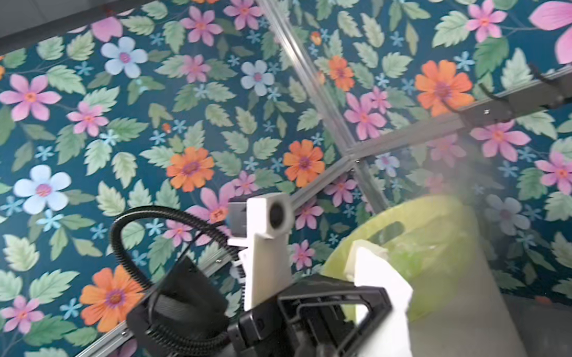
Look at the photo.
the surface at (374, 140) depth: 0.842m
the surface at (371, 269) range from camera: 0.223m
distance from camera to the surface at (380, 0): 0.636m
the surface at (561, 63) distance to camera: 0.454m
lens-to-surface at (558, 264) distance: 0.629m
